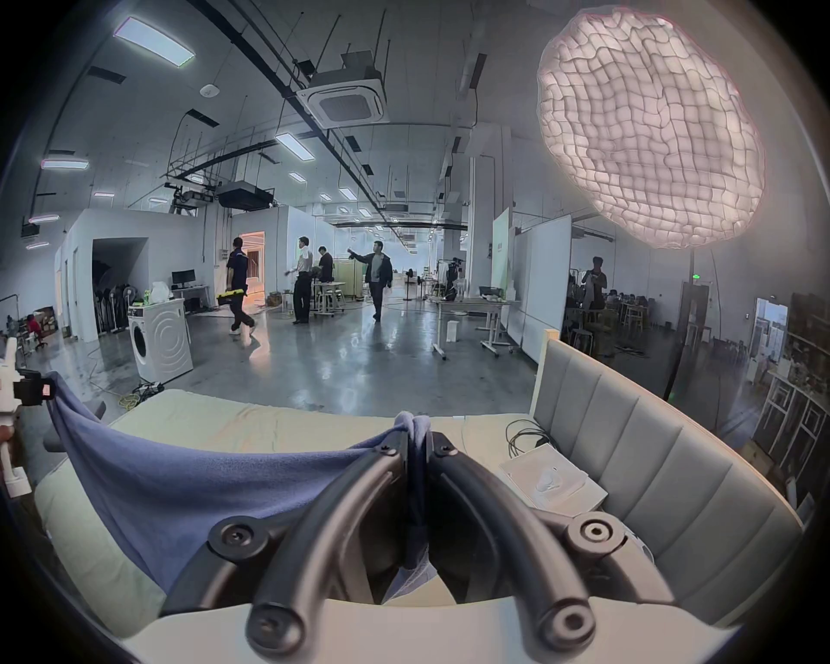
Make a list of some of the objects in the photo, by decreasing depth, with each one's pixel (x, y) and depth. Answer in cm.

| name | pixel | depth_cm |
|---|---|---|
| white table | [321, 288] | 572.3 |
| ceiling air conditioner | [244, 196] | 491.7 |
| white table | [445, 309] | 300.4 |
| white partition board | [541, 260] | 276.9 |
| white box | [543, 477] | 51.0 |

